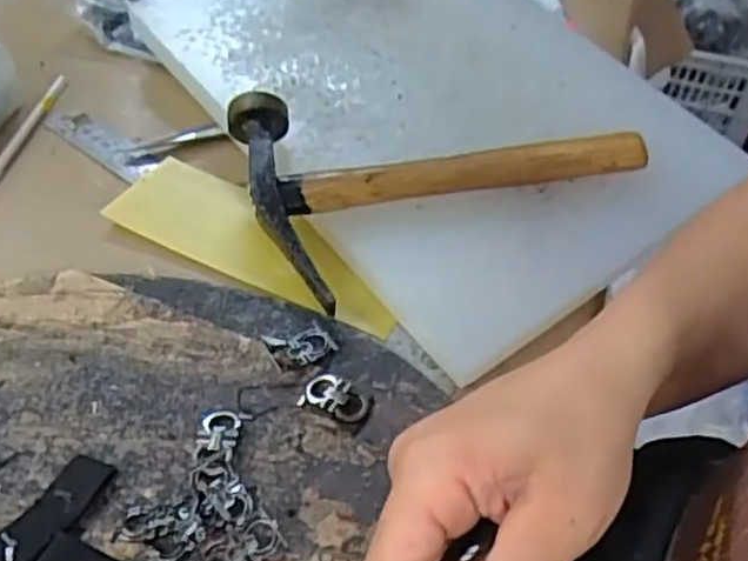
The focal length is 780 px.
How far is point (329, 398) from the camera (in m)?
0.36
